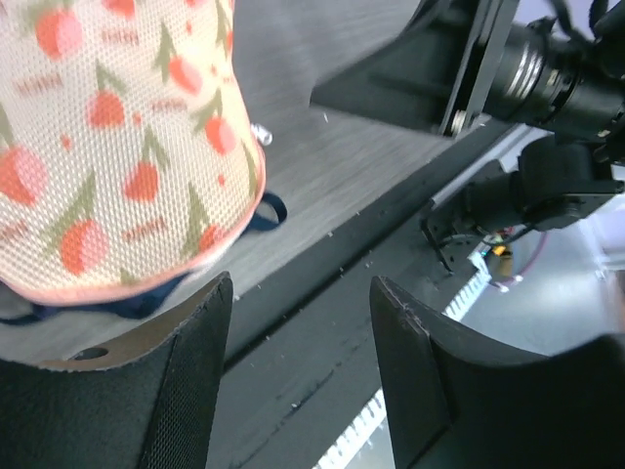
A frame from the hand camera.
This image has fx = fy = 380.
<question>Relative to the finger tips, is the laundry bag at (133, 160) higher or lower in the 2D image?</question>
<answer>higher</answer>
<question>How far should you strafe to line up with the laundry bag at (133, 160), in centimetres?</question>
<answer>9.1 cm left</answer>
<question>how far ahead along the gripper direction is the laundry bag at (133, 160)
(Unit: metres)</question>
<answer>0.079 m</answer>
